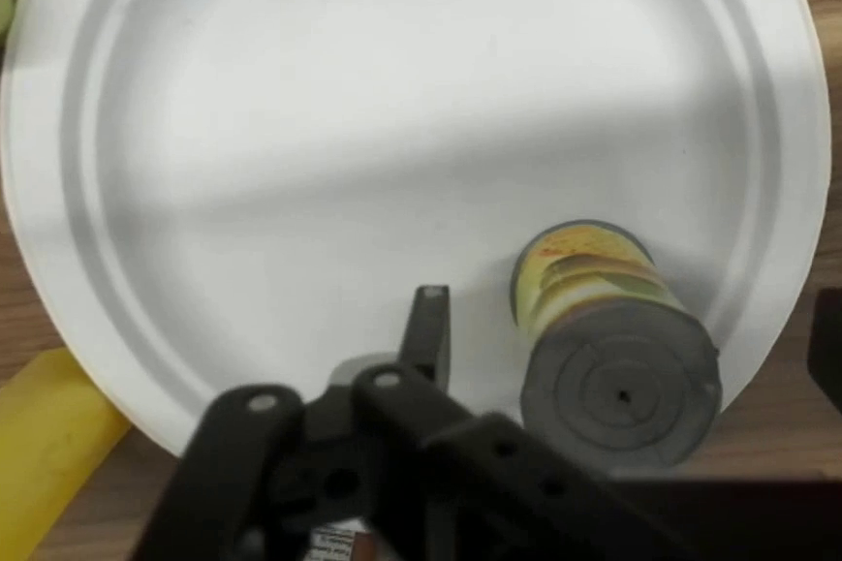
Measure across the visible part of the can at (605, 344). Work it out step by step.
Real size ~ 3.8 cm
Edges: (532, 352), (708, 335)
Size in the image = sqrt((708 - 532)**2 + (352 - 335)**2) = 177 px
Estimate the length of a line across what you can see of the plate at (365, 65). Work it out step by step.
Real size ~ 21.7 cm
Edges: (2, 157), (828, 157)
Size in the image = 828 - 2 = 826 px
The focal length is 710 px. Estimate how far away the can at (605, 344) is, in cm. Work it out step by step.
Distance from the camera = focal length * real size / size in the image = 710 * 3.8 / 177 = 15.2 cm
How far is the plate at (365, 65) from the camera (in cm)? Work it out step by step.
Distance from the camera = focal length * real size / size in the image = 710 * 21.7 / 826 = 18.7 cm
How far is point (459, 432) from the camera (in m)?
0.095
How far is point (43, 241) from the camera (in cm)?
19.1
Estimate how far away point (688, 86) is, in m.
0.197
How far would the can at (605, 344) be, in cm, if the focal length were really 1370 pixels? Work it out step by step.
Distance from the camera = focal length * real size / size in the image = 1370 * 3.8 / 177 = 29.4 cm
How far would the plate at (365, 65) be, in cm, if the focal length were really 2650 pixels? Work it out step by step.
Distance from the camera = focal length * real size / size in the image = 2650 * 21.7 / 826 = 69.6 cm
